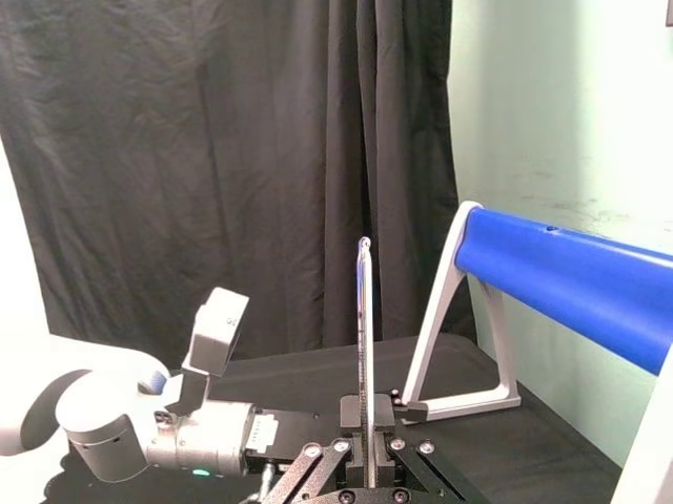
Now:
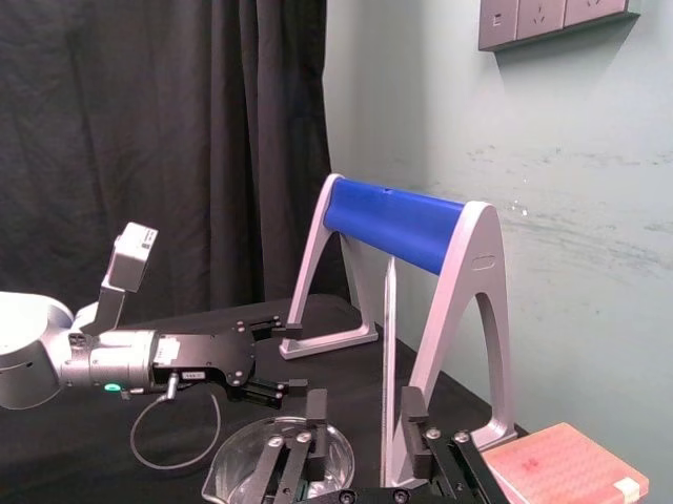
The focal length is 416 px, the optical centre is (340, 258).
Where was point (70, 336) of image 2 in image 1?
[156, 414]
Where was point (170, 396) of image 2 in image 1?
[263, 497]
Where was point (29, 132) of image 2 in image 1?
[165, 162]
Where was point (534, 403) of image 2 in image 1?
out of view
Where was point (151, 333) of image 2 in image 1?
[247, 407]
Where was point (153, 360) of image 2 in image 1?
[245, 445]
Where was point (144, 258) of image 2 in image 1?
[230, 336]
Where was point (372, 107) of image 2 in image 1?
[506, 113]
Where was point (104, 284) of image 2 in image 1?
[185, 364]
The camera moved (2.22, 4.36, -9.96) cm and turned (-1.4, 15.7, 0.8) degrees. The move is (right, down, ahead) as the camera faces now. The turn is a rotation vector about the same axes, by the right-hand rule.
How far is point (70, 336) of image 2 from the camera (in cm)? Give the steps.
In image 1: (156, 414)
Lens distortion: small
With the camera's turn undone = (156, 414) rotated by (1.4, -15.7, -0.8) degrees = (2, 434)
Parallax in y = 434 - 336 = 98 px
Pixels from centre = 434 - 258 = 176 px
Depth = (focal length · move down - pixels from centre · move ahead) / parallax = (416 · 4.36 - 176 · (-9.96)) / 98 = (1813.76 - (-1752.96)) / 98 = 3566.72 / 98 = 36.4 cm
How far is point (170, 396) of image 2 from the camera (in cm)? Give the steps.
In image 1: (263, 497)
Lens distortion: small
With the camera's turn undone = (263, 497) rotated by (1.4, -15.7, -0.8) degrees = (141, 507)
Parallax in y = 507 - 396 = 111 px
Pixels from centre = 507 - 258 = 249 px
Depth = (focal length · move down - pixels from centre · move ahead) / parallax = (416 · 4.36 - 249 · (-9.96)) / 111 = (1813.76 - (-2480.04)) / 111 = 4293.8 / 111 = 38.7 cm
